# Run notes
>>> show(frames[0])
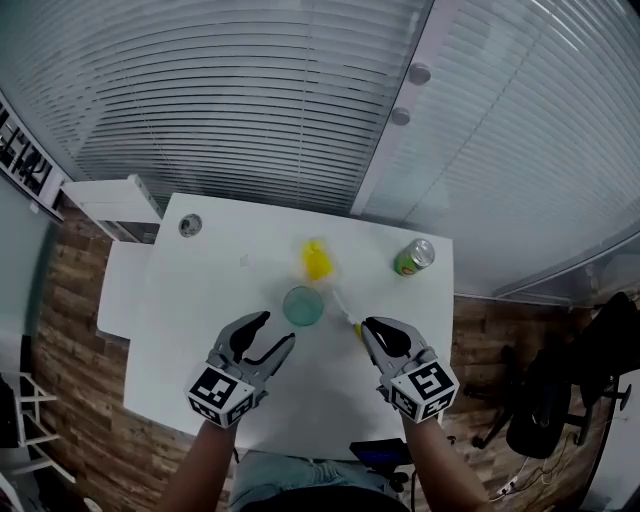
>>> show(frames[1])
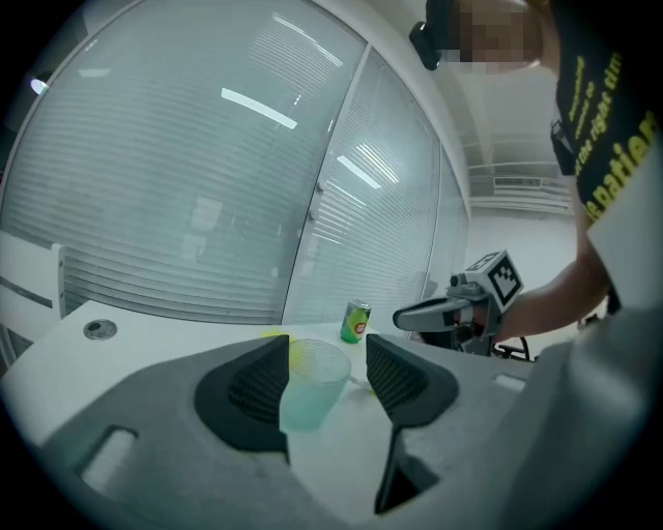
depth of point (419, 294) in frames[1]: 114 cm
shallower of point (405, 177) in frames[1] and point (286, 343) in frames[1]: Point (286, 343) in frames[1]
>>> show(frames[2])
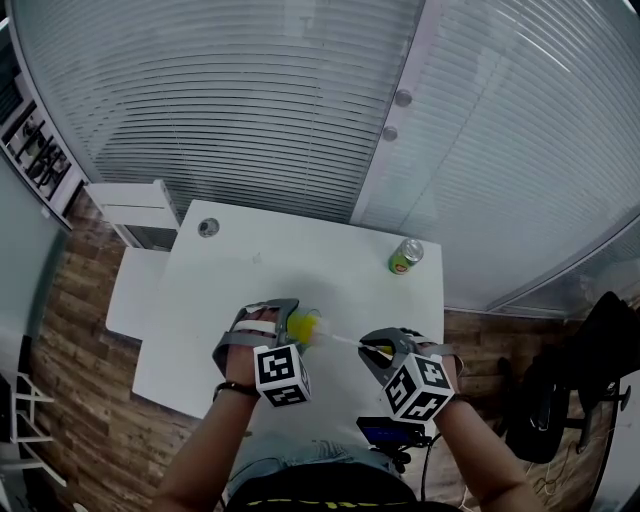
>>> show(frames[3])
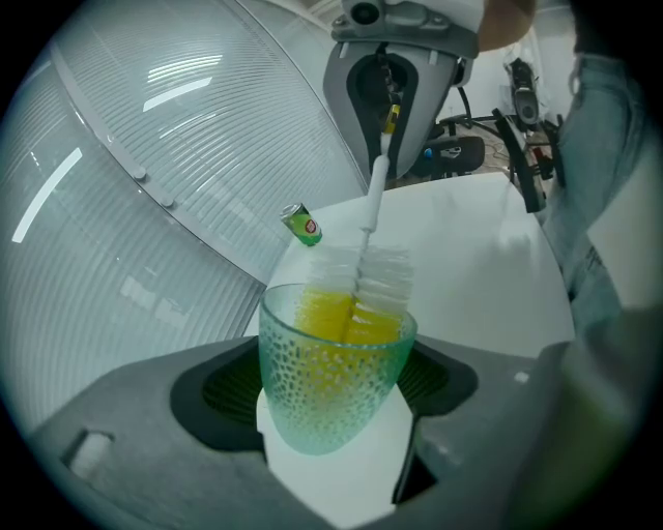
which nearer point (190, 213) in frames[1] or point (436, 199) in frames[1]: Point (190, 213) in frames[1]
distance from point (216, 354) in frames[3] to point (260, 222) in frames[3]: 50 cm
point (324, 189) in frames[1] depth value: 45 cm
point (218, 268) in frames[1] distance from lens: 35 cm
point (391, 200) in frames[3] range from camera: 37 cm
